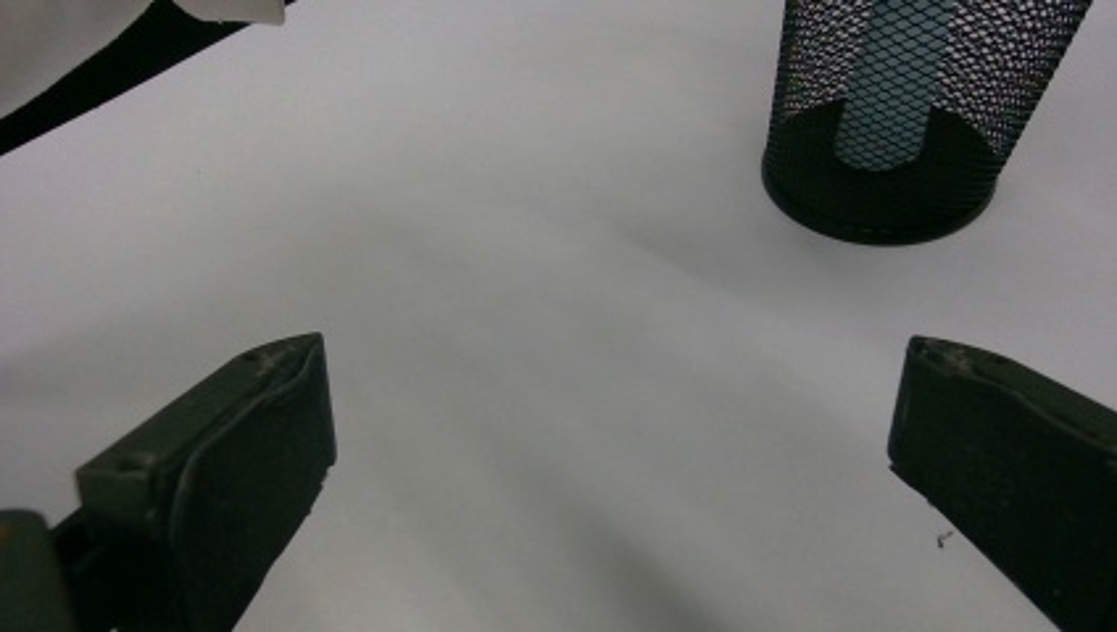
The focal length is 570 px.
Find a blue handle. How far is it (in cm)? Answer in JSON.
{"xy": [897, 93], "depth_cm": 18.1}
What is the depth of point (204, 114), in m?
0.361
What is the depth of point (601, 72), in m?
0.307
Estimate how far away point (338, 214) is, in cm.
27.5
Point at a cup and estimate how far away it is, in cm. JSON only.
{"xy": [949, 159], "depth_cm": 18.7}
